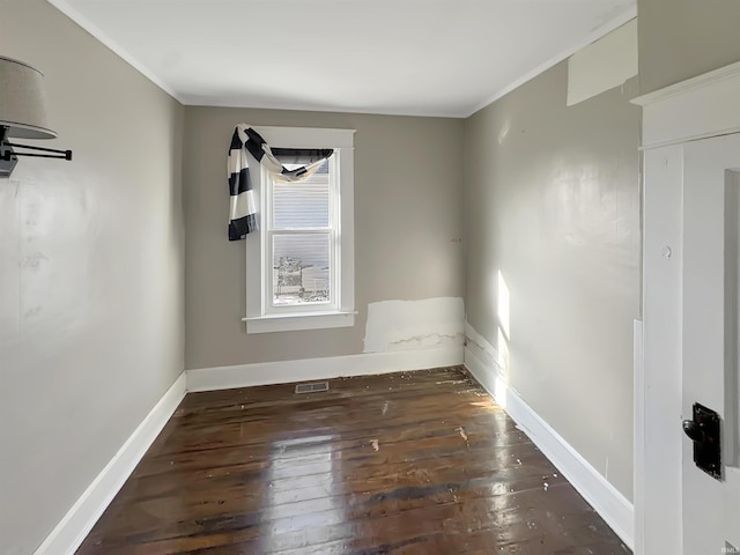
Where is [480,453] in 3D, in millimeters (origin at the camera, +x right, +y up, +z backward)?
(679, -1084, -2523)

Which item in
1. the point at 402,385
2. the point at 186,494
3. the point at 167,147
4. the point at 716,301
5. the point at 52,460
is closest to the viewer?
the point at 716,301

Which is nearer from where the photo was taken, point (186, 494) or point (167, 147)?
point (186, 494)

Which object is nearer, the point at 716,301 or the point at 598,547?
the point at 716,301

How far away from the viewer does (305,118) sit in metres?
3.50

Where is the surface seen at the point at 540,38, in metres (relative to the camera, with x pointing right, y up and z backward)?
(0.90, 1.26, -2.17)

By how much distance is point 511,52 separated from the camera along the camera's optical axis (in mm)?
2357

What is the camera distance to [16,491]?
149cm

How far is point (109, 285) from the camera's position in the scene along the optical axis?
216cm

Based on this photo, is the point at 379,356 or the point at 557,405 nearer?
the point at 557,405

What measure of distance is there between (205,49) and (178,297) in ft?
6.01

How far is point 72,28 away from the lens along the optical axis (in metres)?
1.84

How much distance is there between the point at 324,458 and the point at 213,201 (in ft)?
7.20

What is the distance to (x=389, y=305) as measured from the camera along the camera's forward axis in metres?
3.79

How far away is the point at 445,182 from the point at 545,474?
2499 millimetres

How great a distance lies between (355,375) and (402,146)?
2123mm

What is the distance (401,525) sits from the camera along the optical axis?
1926 millimetres

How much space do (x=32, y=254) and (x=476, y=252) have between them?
3034mm

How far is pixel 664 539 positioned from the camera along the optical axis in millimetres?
1073

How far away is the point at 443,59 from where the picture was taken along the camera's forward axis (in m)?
2.47

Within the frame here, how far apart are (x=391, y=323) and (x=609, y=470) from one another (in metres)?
2.12

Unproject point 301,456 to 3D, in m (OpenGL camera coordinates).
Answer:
(-0.42, -1.09, -2.51)

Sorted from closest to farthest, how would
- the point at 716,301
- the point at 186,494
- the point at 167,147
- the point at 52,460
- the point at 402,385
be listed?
the point at 716,301, the point at 52,460, the point at 186,494, the point at 167,147, the point at 402,385
